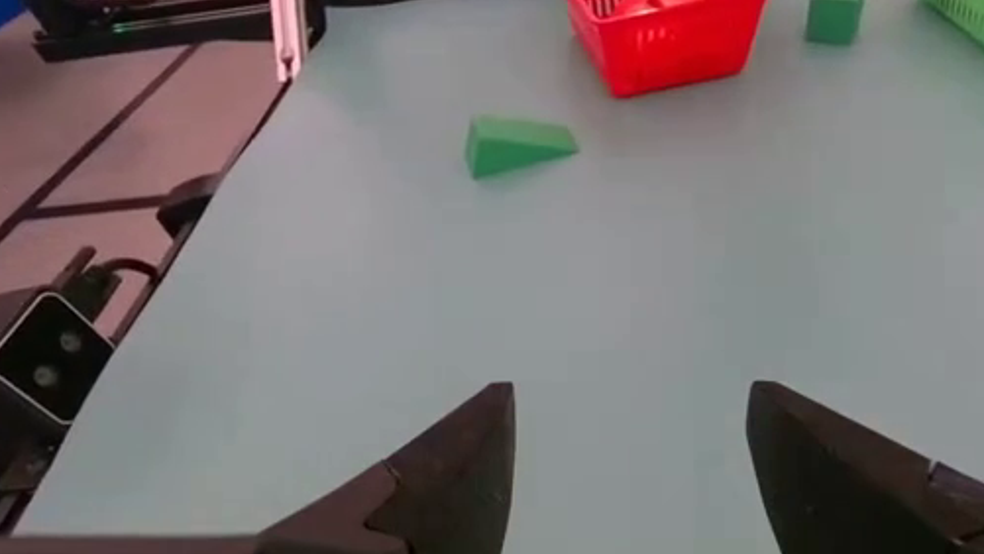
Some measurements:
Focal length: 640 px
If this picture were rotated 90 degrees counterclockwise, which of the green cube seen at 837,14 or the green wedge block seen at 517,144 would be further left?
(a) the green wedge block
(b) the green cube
(b)
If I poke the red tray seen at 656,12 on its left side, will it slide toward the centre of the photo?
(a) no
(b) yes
(a)
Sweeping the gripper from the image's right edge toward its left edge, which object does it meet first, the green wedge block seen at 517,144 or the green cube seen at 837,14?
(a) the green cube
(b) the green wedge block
(a)
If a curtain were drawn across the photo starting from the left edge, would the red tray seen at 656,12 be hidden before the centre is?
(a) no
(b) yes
(a)
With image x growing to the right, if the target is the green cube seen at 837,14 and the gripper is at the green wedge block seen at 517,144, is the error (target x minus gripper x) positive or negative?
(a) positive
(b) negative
(a)
